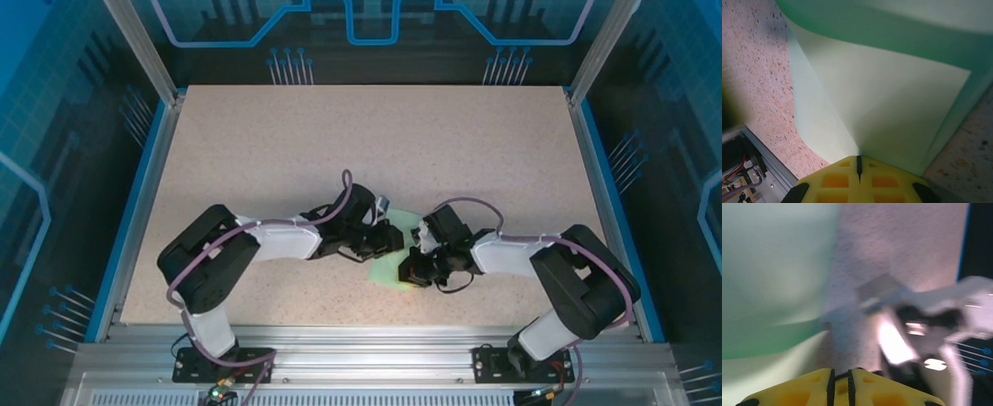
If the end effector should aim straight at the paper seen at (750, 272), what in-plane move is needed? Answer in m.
left 0.046 m, then up 0.040 m
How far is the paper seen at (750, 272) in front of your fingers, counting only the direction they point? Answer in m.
0.030 m
